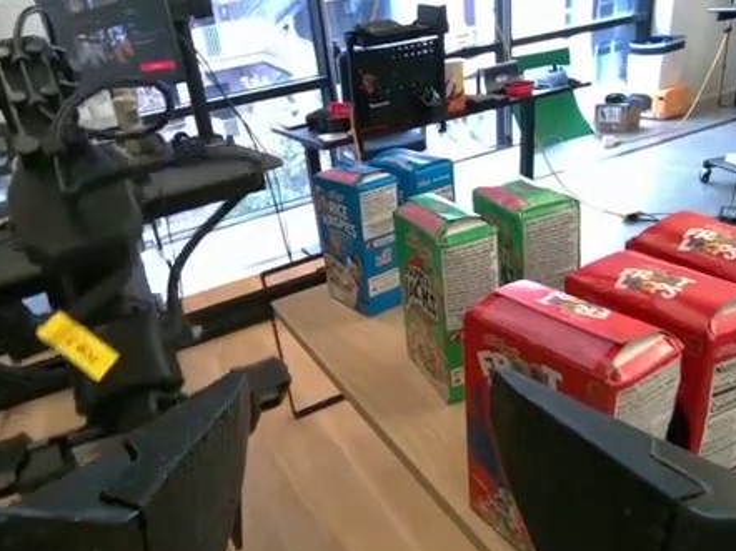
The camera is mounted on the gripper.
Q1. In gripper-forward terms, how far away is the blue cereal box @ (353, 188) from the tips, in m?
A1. Roughly 0.349m

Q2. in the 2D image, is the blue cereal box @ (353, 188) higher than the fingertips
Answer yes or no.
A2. Yes

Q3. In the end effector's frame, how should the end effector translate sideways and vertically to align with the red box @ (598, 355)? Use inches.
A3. 3.4in right, then 1.1in down

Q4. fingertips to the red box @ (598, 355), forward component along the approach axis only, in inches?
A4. Roughly 3.0in

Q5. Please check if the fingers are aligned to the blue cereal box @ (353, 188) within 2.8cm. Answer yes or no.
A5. Yes

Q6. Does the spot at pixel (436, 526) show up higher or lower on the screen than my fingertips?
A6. Lower

